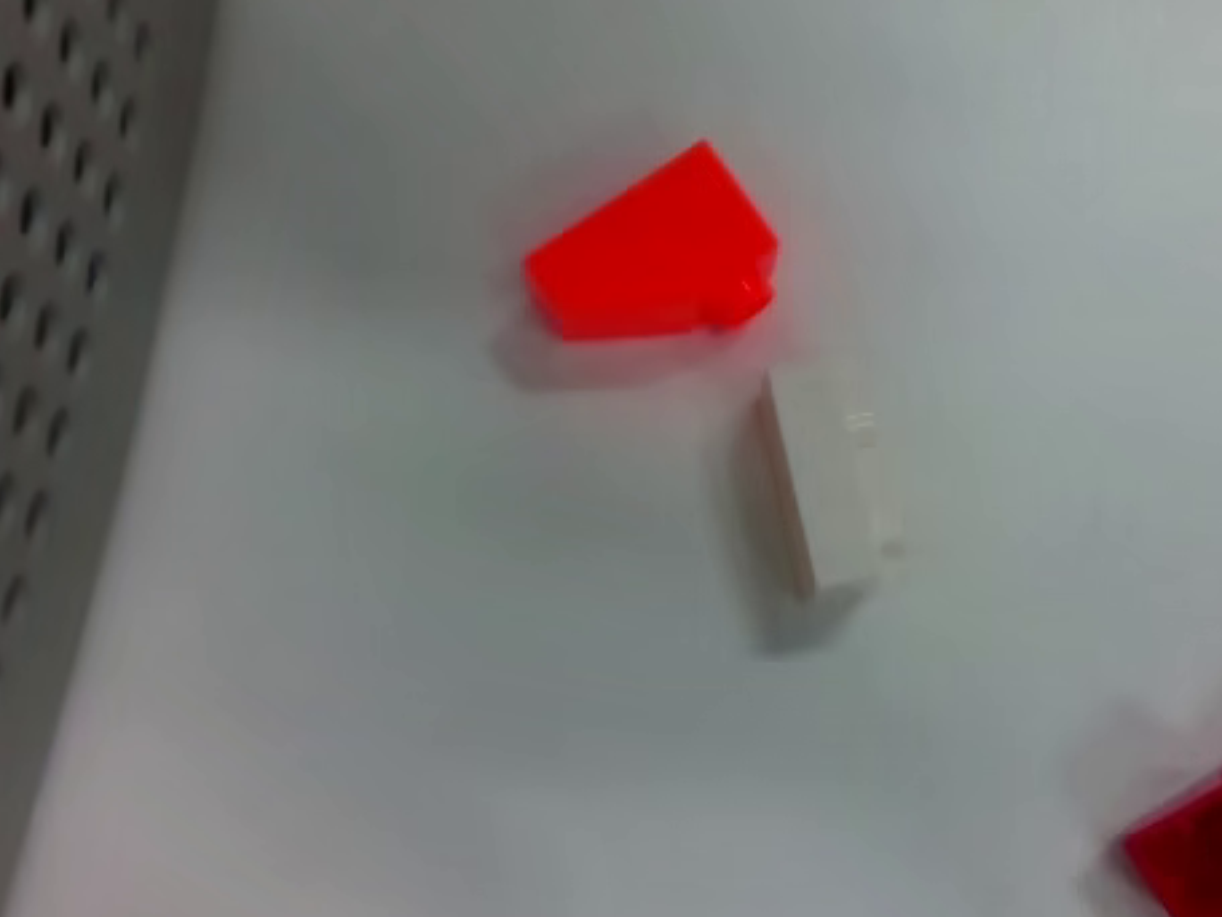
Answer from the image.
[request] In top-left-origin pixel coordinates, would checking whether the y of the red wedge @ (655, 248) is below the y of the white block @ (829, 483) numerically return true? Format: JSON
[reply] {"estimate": "yes"}
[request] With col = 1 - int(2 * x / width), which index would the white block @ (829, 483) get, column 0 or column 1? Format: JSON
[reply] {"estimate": "column 0"}
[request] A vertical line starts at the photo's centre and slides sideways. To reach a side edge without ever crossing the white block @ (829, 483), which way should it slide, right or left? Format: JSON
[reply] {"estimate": "left"}
